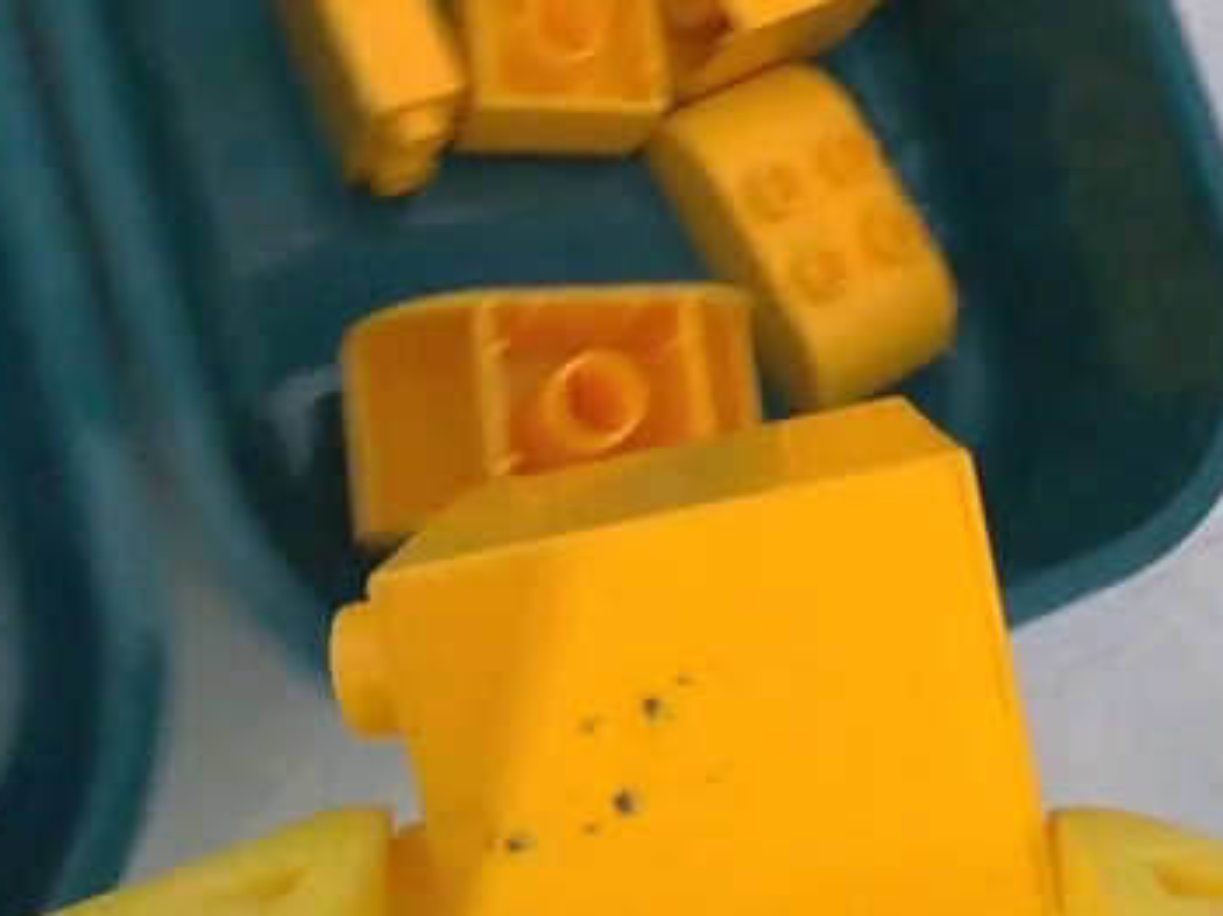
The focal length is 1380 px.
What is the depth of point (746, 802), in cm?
8.3
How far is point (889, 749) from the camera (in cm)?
8.3
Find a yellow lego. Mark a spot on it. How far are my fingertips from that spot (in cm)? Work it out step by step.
Where the fingertips would meet: at (725, 887), depth ≈ 9.3 cm
Yellow lego: at (791, 204), depth ≈ 23.5 cm
Ahead = object depth - fingertip depth = 23.5 - 9.3 = 14.2 cm
Right of the fingertips ≈ 1.2 cm
Down from the fingertips ≈ -6.3 cm
Straight-line distance = √(ahead² + right² + down²) = √(14.2² + 1.2² + (-6.3)²) = 15.6 cm
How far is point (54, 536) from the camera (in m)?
0.188
